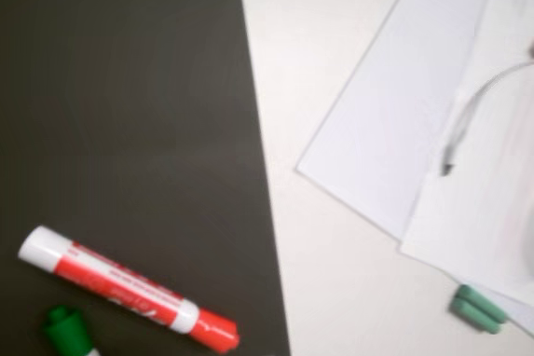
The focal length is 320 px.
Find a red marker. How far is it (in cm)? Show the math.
Position in the image: (46, 249)
Endpoints: (26, 239), (238, 342)
Size in the image = √((238 − 26)² + (342 − 239)²) = 236 px
Physical size ≈ 12.6 cm
Depth = focal length × physical size ÷ size in the image = 320 × 12.6 ÷ 236 = 17.1 cm
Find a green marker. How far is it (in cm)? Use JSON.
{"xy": [64, 328], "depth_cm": 17.0}
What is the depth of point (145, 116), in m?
0.185
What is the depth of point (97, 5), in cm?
17.5
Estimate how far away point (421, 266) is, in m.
0.227
